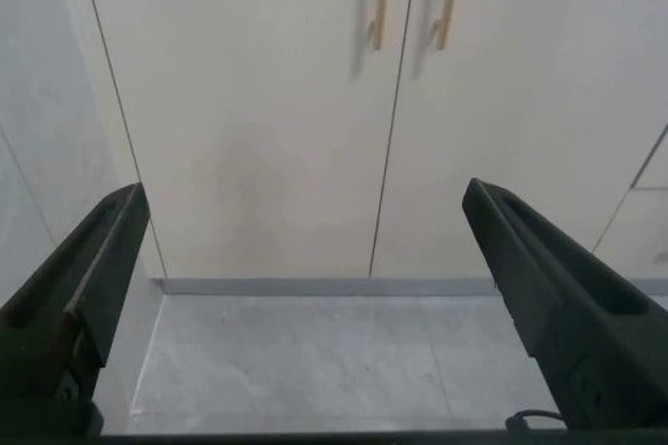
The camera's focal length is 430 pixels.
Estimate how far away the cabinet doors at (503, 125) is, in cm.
62.9
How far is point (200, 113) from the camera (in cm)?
60.4
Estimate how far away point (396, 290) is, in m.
0.90
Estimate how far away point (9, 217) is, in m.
0.44
